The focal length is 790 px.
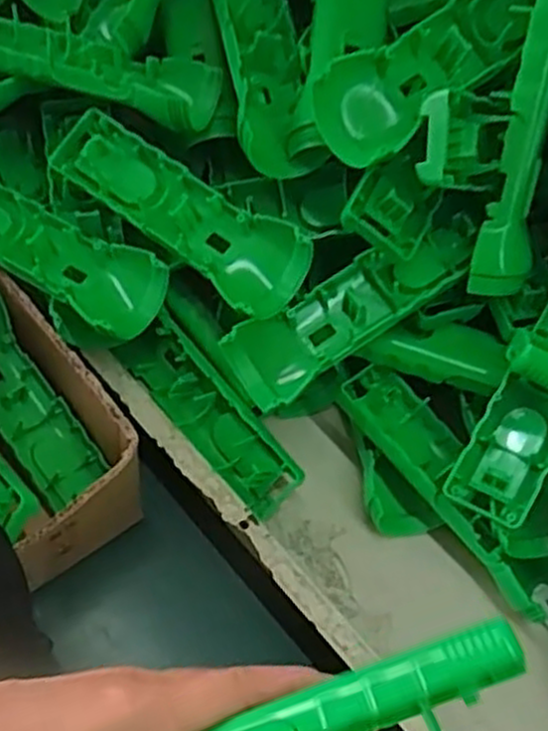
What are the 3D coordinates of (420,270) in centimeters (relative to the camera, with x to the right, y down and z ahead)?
(7.6, -4.7, 43.1)

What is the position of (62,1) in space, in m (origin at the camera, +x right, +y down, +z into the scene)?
(-0.124, -0.206, 0.487)

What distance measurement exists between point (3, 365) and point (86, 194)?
0.357 ft

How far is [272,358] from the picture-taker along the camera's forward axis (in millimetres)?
428

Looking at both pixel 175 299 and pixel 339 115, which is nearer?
pixel 339 115

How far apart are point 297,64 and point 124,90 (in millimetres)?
92

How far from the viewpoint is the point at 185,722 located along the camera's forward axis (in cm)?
25.6

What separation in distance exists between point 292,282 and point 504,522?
6.44 inches

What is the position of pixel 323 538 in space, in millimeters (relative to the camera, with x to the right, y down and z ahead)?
(27, 98, 435)

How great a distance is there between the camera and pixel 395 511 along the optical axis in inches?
17.47

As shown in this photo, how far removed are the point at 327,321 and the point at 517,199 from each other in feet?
0.35

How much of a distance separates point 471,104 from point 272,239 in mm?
112

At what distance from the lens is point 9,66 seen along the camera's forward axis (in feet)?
1.49

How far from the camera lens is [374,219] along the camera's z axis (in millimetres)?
411

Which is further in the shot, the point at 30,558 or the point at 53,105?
the point at 53,105

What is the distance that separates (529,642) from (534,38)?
0.940ft

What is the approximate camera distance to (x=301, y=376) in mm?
419

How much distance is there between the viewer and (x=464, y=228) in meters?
0.42

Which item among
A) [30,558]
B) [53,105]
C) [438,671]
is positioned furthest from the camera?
[53,105]

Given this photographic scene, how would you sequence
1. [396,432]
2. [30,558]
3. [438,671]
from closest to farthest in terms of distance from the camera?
[438,671]
[30,558]
[396,432]

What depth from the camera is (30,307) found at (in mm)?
432

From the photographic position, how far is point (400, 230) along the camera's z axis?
0.42 metres
